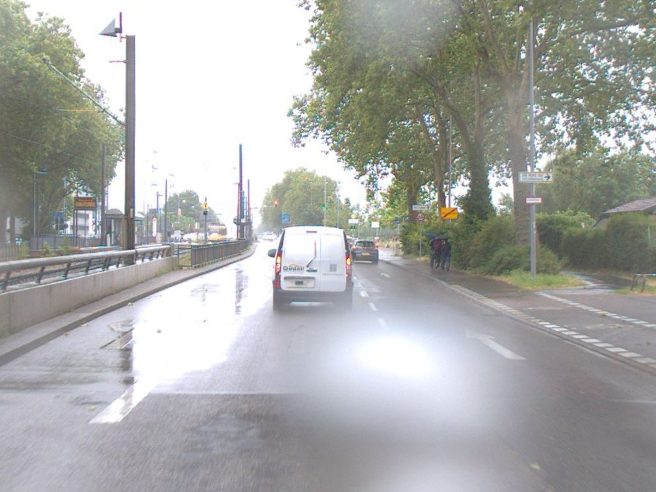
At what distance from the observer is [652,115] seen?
4521 centimetres

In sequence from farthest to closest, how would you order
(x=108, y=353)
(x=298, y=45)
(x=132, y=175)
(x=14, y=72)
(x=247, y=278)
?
(x=14, y=72) > (x=298, y=45) > (x=132, y=175) > (x=247, y=278) > (x=108, y=353)

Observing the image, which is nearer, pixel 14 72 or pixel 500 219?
pixel 500 219

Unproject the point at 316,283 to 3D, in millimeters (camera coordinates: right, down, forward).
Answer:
(-229, 740, 21782)

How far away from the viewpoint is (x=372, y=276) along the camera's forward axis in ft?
71.8

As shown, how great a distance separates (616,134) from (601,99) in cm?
263

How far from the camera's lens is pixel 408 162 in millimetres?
67252

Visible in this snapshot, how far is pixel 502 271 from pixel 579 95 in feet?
27.5

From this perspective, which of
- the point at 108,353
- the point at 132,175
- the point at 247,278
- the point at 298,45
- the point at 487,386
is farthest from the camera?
the point at 298,45

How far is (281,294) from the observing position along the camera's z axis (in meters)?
21.8

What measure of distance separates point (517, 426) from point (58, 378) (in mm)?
4984

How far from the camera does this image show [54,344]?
14.4 m

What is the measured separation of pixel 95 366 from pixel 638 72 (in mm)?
38142

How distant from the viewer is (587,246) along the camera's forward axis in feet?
165

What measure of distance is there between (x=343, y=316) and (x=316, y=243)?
1.54m

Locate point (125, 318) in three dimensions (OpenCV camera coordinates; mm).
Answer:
(-3682, 1245, 19030)

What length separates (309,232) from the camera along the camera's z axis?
21928mm

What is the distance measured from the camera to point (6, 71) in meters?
67.2

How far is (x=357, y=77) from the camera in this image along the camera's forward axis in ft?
164

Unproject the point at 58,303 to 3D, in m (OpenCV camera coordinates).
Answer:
(-4.63, 0.94, 18.01)

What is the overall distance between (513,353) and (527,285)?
19660 millimetres

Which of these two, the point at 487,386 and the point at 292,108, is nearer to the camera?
the point at 487,386
